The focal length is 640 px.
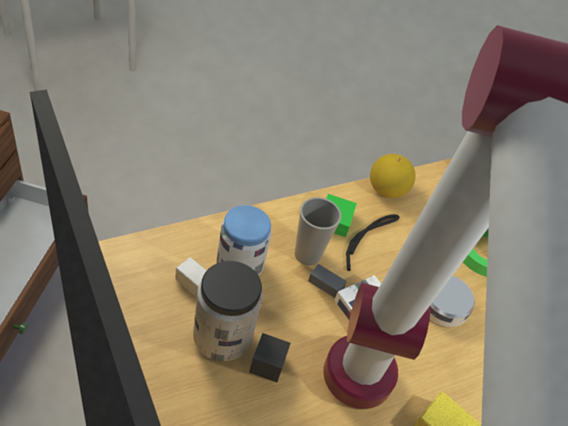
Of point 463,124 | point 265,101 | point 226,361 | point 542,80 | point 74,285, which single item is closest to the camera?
point 542,80

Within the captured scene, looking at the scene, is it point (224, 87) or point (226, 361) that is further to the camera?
point (224, 87)

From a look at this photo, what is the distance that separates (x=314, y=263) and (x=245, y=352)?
0.207 m

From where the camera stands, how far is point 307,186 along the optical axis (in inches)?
91.83

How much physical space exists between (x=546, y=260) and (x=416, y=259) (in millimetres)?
261

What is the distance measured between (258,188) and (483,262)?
1.277m

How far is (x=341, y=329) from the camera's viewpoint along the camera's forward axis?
0.990 metres

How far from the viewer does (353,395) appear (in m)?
0.884

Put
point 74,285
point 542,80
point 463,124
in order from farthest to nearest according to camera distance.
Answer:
point 74,285 > point 463,124 > point 542,80

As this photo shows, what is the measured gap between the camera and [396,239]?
1130mm

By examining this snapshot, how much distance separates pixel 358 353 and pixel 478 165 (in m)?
0.406

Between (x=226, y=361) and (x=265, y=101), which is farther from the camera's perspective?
(x=265, y=101)

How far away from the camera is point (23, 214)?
1781 millimetres

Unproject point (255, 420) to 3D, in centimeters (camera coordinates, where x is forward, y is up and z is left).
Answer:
(87.3, -28.3, 3.8)

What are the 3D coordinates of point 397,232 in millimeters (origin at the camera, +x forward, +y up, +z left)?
(1142, -35, -202)

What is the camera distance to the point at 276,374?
2.946ft

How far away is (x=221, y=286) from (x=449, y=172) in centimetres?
38.5

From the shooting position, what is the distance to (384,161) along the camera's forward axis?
1154mm

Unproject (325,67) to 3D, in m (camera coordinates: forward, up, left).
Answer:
(2.829, 0.642, -0.184)

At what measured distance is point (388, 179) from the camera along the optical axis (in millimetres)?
1142

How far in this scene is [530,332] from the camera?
38.1cm

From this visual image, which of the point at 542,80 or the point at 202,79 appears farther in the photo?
the point at 202,79

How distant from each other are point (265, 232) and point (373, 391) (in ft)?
0.900
